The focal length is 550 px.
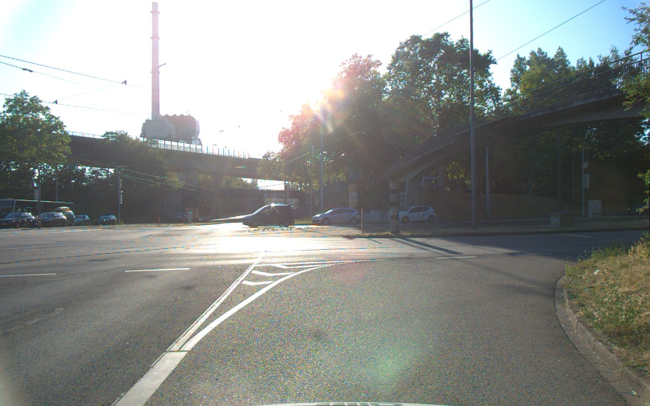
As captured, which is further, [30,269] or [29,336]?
[30,269]

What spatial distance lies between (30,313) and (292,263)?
24.4 ft

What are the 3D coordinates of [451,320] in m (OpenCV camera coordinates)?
(1.66, 1.57, 7.45)

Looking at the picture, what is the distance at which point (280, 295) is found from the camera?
369 inches

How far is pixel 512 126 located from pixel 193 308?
3233 cm

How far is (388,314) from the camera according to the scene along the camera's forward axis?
7781 mm

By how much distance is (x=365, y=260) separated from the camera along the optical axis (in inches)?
597

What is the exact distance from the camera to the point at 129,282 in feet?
37.2

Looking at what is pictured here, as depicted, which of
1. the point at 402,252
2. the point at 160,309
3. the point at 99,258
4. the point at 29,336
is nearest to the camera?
the point at 29,336

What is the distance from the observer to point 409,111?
2604 inches

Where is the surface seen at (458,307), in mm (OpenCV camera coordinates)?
(1982, 1592, 8454)

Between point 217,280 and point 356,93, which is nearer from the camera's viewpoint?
point 217,280

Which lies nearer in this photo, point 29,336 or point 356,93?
point 29,336

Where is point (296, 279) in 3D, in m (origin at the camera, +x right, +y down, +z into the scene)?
(-0.70, 1.59, 11.38)

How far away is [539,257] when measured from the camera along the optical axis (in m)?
16.7

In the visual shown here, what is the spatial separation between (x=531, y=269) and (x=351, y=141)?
2235 inches

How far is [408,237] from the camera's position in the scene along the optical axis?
25.5 metres

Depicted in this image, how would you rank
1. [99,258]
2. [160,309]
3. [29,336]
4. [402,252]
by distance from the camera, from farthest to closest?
[402,252], [99,258], [160,309], [29,336]

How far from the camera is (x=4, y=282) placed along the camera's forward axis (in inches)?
432

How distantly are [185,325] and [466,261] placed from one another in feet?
32.9

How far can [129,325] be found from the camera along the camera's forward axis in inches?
279

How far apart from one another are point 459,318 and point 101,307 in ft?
17.6

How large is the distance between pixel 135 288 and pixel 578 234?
22.7 meters
